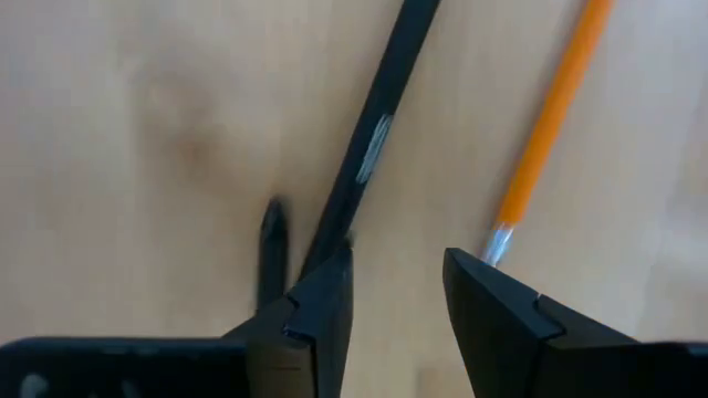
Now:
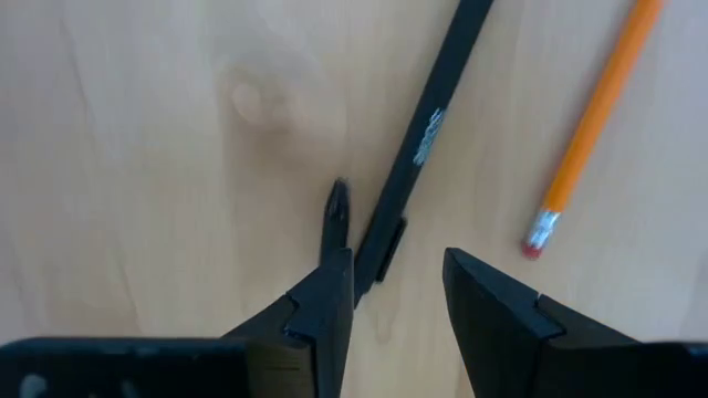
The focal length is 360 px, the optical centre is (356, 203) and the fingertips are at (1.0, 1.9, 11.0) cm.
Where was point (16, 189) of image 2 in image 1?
out of view
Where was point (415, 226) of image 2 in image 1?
[363, 244]
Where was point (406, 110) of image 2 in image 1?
[347, 119]
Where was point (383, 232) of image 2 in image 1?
[330, 249]
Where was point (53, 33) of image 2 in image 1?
out of view
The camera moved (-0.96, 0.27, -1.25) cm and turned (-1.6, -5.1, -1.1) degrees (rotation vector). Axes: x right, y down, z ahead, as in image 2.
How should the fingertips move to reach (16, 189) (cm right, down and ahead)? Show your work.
Same point in image 1: out of view, so can't triangulate
Depth ~ 13.1 cm
Right of the camera ~ -12.6 cm
Down from the camera ~ -0.5 cm
From the fingertips = (right, down, depth) - fingertips = (-12.6, -0.5, 13.1) - (1.0, 1.9, 11.0) = (-13.6, -2.4, 2.1) cm
If I closed now, would that point be between the fingertips? no
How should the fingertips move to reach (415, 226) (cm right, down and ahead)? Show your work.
Same point in image 1: (363, 244)
Lens distortion: small
Corrected for the turn = (363, 244) rotated by (1.6, 5.1, 1.1) degrees = (394, 234)
Disparity in x = 394 - 415 = -21 px
Pixels from centre = 394 - 356 = 38 px
Depth = (focal length * move right - pixels from centre * move ahead) / disparity = (360 * (-0.96) - 38 * (-1.25)) / (-21) = (-345.6 - (-47.5)) / (-21) = -298.1 / (-21) = 14.2 cm
Right of the camera = (x - centre x) * depth / focal length = (415 - 356) * 14.2 / 360 = 2.3 cm
Down from the camera = (y - centre y) * depth / focal length = (226 - 203) * 14.2 / 360 = 0.9 cm
From the fingertips = (right, down, depth) - fingertips = (2.3, 0.9, 14.2) - (1.0, 1.9, 11.0) = (1.3, -1.0, 3.2) cm
If I closed now, would that point be between the fingertips? no
